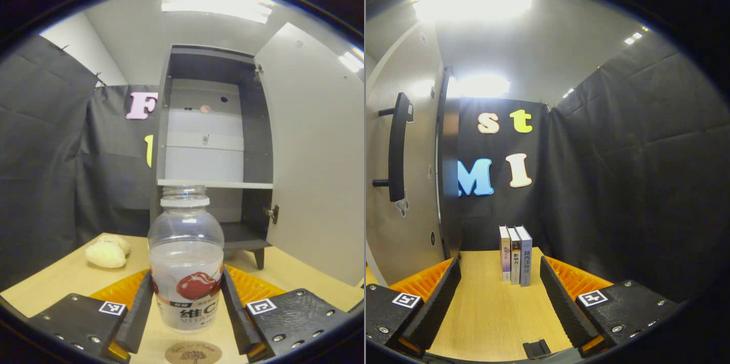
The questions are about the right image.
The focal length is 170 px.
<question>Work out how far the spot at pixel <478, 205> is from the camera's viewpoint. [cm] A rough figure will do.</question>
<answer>86cm</answer>
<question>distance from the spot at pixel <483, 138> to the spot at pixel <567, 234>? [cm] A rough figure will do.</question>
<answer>82cm</answer>
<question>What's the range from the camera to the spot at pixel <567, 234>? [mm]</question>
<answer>845mm</answer>
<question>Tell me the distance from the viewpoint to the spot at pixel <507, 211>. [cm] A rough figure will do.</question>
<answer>91cm</answer>
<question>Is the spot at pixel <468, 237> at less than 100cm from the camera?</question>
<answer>yes</answer>
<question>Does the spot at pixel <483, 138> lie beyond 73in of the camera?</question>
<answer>no</answer>
